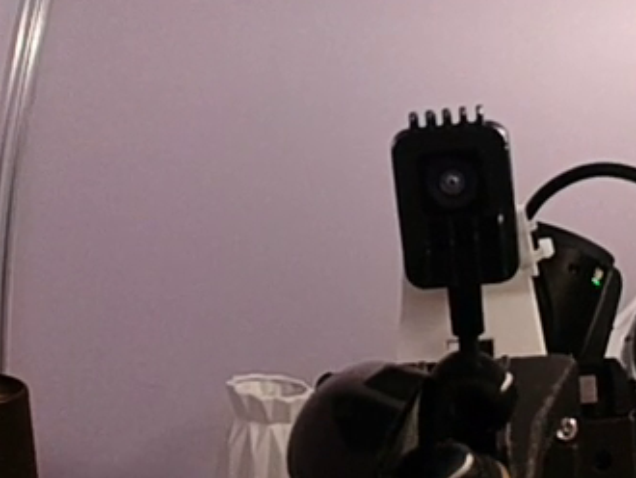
Q: Given 0.28m, is the spot at pixel (436, 334) nearer the camera than that?
A: Yes.
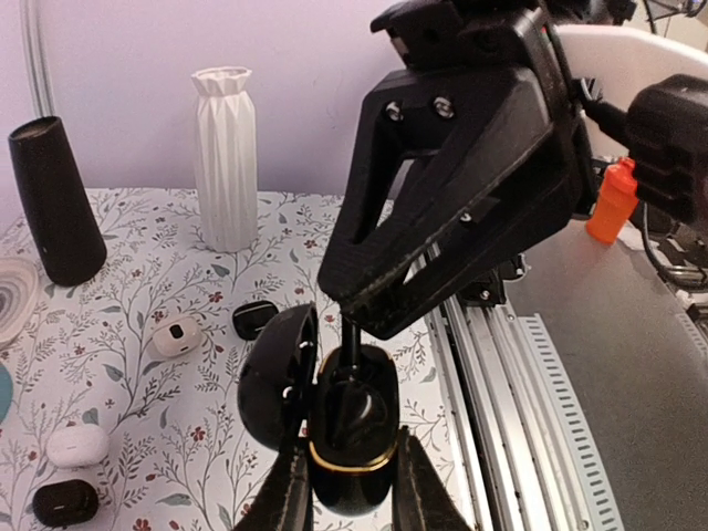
Q: Given 1m, is the spot at pixel (224, 285) nearer the camera than that?
A: Yes.
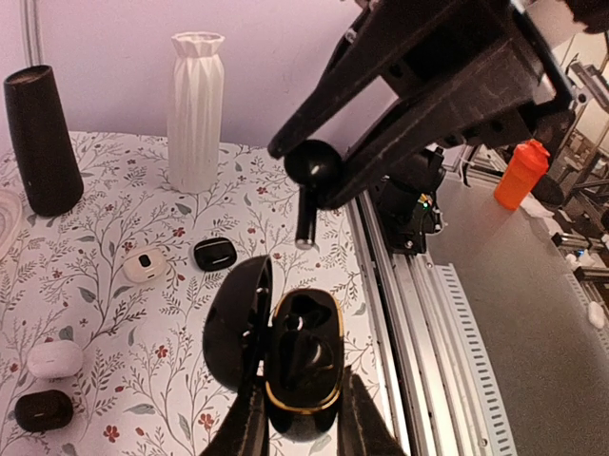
Q: Given 0.08m, is the spot at pixel (244, 274) nearer the camera than that?
A: No.
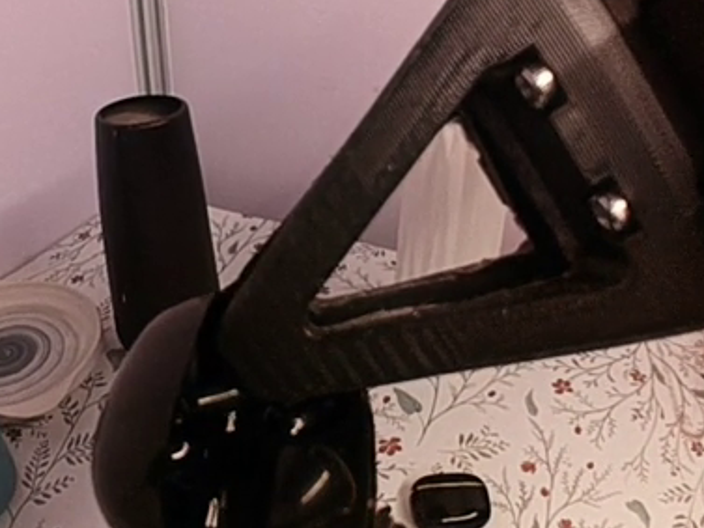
Q: Given 0.3m, is the spot at pixel (88, 262) nearer the camera than that?
A: No.
